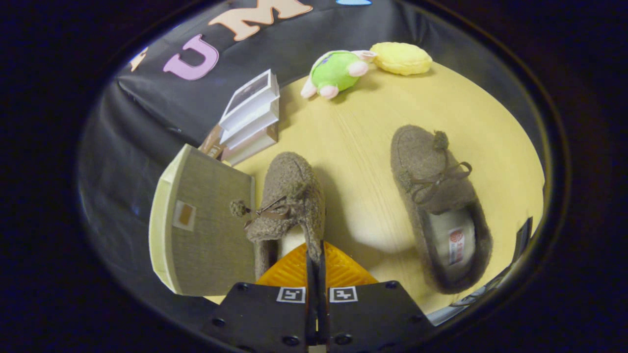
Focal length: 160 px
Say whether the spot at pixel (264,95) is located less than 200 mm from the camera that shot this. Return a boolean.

false

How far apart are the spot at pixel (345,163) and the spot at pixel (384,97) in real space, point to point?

Best guess: 201 mm.

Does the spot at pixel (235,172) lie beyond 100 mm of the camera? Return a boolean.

true

